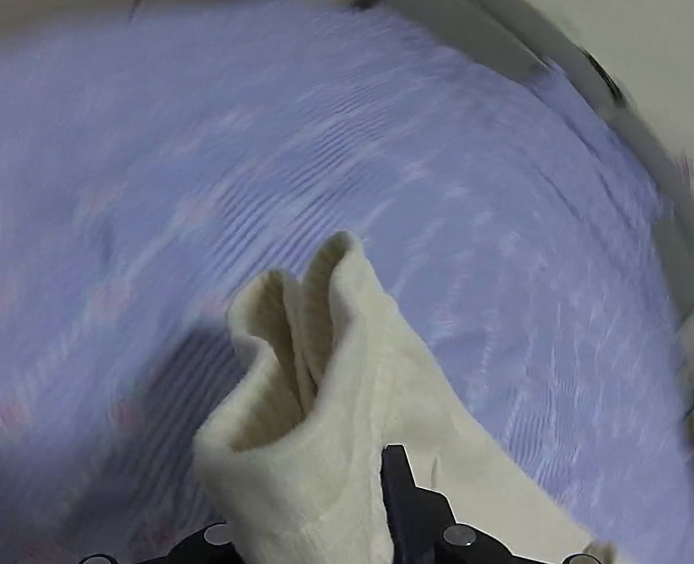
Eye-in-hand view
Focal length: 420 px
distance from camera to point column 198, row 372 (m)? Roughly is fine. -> 0.20 m
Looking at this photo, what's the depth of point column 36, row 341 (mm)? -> 168 mm
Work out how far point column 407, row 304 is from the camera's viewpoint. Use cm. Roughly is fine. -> 33 cm
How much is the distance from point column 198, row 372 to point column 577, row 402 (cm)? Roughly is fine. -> 41 cm
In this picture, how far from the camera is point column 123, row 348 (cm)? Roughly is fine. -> 19 cm
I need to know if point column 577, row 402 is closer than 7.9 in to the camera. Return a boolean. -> False
